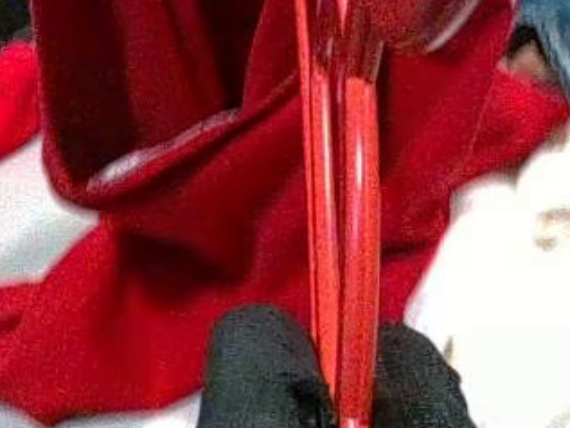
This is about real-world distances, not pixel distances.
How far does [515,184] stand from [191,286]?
13.9cm

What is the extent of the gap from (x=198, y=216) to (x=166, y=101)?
0.041 meters

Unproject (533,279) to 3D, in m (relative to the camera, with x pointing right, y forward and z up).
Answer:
(0.087, 0.257, -0.024)

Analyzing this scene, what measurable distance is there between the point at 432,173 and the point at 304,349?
18.7 centimetres

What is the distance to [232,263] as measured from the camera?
283 millimetres

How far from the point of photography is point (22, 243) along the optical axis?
47.8 centimetres

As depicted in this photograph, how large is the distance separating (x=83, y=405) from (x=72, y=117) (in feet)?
0.386

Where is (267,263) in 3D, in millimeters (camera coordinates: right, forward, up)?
(-7, 275, -19)

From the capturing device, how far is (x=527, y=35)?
387mm

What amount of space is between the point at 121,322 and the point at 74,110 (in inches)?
3.95

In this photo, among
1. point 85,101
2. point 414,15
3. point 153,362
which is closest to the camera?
point 414,15

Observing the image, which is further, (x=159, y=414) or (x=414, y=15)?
(x=159, y=414)

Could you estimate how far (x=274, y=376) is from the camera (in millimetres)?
69

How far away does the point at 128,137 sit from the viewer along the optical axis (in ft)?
0.844

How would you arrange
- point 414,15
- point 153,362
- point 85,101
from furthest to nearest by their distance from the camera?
point 153,362 → point 85,101 → point 414,15

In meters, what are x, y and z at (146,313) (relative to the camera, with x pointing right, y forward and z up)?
(-0.059, 0.303, -0.042)

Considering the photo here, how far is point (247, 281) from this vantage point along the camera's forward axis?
28.7 cm

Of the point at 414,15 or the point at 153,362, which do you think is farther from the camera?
the point at 153,362

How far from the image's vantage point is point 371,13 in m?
0.066

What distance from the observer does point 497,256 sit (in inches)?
10.62

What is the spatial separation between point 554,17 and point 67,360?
27.6cm

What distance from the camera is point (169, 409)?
10.98 inches

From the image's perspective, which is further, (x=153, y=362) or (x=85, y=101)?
(x=153, y=362)
